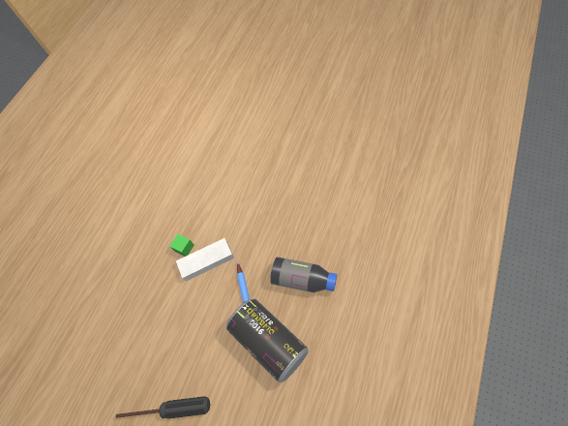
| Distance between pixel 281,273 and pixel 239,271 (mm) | 87 |
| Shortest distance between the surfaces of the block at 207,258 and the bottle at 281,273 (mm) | 82 |
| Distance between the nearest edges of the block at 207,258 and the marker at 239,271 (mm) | 10 |
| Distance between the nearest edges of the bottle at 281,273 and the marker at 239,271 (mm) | 44 |
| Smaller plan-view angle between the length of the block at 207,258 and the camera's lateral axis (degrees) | 25 |
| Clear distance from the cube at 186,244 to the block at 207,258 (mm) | 8 |
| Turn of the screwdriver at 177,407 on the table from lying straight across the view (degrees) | 5 |
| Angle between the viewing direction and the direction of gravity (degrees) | 27 |
